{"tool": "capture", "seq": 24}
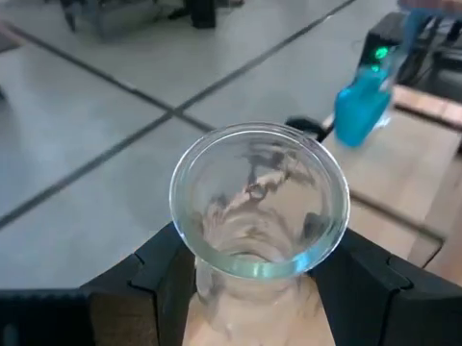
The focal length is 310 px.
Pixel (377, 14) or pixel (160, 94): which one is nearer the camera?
pixel (160, 94)
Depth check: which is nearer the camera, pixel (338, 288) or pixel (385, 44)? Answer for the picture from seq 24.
pixel (338, 288)
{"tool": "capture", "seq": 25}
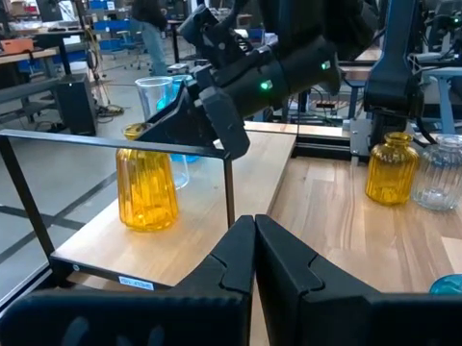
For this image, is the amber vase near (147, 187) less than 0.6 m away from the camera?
Yes.
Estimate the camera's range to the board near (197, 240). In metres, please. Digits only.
0.34
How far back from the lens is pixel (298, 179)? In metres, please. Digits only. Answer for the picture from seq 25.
0.53
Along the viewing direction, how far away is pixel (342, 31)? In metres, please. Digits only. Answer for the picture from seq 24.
3.12
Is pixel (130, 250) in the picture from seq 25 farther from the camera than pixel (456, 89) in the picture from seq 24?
No.
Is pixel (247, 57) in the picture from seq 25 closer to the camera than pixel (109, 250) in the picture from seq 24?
Yes.
